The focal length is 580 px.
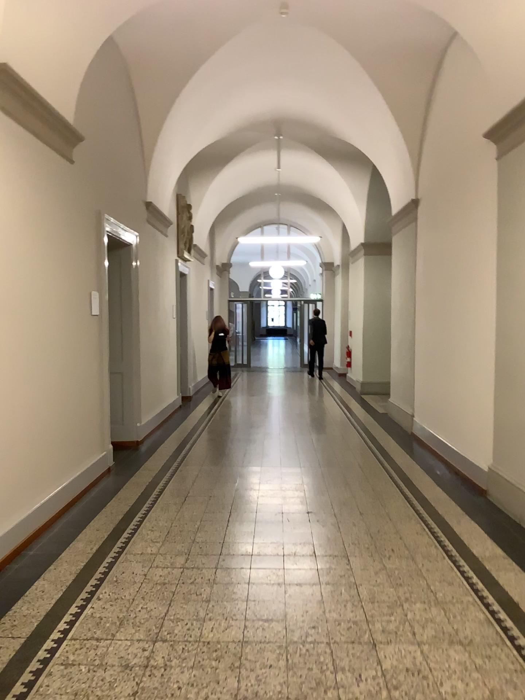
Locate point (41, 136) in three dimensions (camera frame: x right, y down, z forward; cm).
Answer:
(-156, -148, 409)

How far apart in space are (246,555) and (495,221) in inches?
125

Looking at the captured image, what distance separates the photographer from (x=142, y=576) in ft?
11.0

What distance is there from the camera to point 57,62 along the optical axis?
4.43 m

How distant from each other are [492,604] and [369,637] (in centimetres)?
76

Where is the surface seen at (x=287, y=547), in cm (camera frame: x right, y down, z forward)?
(15, 129, 379)

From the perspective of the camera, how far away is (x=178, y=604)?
303 cm

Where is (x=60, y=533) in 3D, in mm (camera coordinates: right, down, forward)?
(-1380, 1256, 3965)

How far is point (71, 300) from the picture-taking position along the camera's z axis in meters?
4.79

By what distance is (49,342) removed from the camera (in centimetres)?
429

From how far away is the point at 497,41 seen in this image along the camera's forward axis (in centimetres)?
457

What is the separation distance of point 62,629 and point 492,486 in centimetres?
346

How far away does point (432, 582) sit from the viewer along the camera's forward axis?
10.8 feet

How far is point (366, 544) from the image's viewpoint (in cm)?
384

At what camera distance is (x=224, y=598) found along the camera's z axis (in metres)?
3.09

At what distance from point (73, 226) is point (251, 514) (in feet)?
9.03
